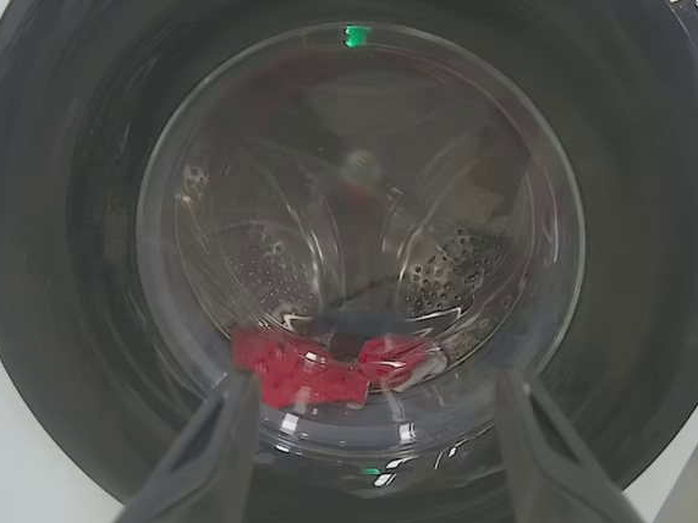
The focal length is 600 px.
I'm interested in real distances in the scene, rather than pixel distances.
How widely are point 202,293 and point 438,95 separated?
0.225 metres

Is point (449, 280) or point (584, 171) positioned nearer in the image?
point (584, 171)

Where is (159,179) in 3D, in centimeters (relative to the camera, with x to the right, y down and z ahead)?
(-12.1, -5.2, 39.0)

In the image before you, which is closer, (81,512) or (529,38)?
(529,38)

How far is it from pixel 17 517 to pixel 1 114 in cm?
32.2

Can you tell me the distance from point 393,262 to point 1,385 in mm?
293

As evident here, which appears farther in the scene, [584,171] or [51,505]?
[51,505]

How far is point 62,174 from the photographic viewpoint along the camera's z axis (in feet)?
1.164

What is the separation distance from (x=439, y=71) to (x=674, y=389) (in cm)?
24.9

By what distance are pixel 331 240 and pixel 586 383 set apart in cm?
20.5

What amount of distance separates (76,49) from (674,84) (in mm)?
315

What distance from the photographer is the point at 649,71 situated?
30.9cm

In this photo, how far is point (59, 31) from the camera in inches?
12.53

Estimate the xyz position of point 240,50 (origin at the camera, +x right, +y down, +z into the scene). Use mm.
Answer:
(-62, -120, 349)

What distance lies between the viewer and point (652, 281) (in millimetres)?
350

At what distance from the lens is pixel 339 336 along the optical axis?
48.1 cm

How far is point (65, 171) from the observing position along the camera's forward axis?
1.164 feet

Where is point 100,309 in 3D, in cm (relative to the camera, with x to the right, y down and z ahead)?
(-15.9, 3.1, 38.9)

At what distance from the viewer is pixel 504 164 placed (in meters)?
0.395

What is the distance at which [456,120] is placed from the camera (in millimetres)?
390

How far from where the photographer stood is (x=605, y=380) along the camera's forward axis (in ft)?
1.239
